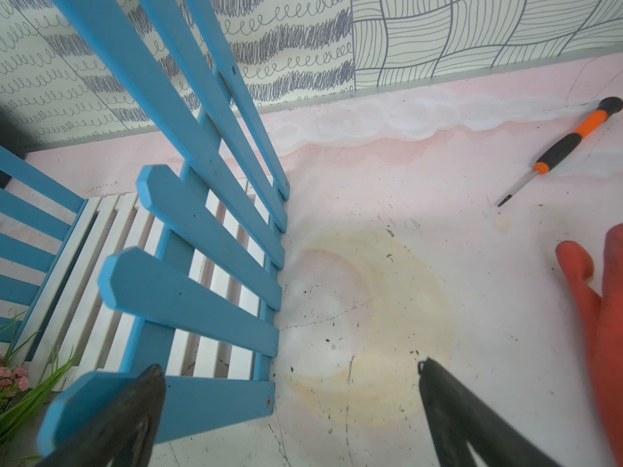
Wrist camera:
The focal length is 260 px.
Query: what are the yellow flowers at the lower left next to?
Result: the flowers there are actually pink, and they're next to some green grassy leaves and the blue and white slatted piece.
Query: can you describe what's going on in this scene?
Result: a blue and white slatted wooden piece, like a small bench or crate, sits on the left of a worn, stained pale pink and white surface. a screwdriver lies toward the upper right, with part of a reddish-orange object at the right edge and some pink flowers and greenery at the lower left. patterned paper or wall covering with hand-drawn style lines runs along the back, and two dark gripper fingers poke in from the bottom.
Query: how do i move the hand so it points straight at the orange-handled screwdriver at (565, 149), left/right and up/down
Result: 239 mm to the right / 44 mm up.
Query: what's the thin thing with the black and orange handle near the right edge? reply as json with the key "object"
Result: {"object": "screwdriver"}
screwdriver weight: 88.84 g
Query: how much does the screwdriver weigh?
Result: 88.84 g
Query: How far must the jaws travel forward to reach the level of the orange-handled screwdriver at (565, 149)?
Result: 171 mm.
